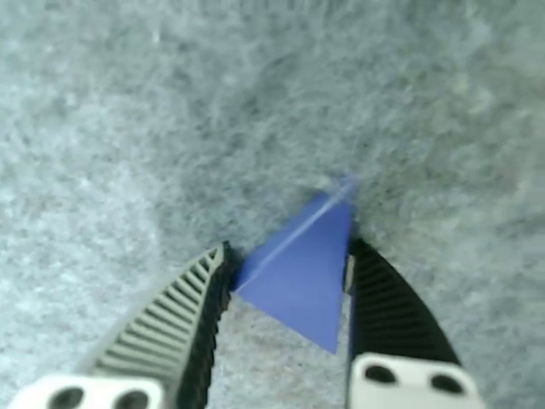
Please compare the surface at [61, 140] and the surface at [252, 296] and say which is nearer to the camera.
a) the surface at [252, 296] b) the surface at [61, 140]
b
Looking at this photo, is the surface at [327, 322] or the surface at [207, 158] farther from where the picture was taken?
a) the surface at [207, 158] b) the surface at [327, 322]
b
Of the two, the surface at [439, 382] and the surface at [484, 165], which one is farther back?
a) the surface at [484, 165] b) the surface at [439, 382]
a
Determine whether the surface at [520, 360] is located at a distance greater than 32 centimeters from the camera.
a) Yes b) No
b
Judging from the image, how far is the surface at [252, 296] from the surface at [439, 382]?
a) 1 centimeter b) 3 centimeters c) 6 centimeters d) 13 centimeters
c
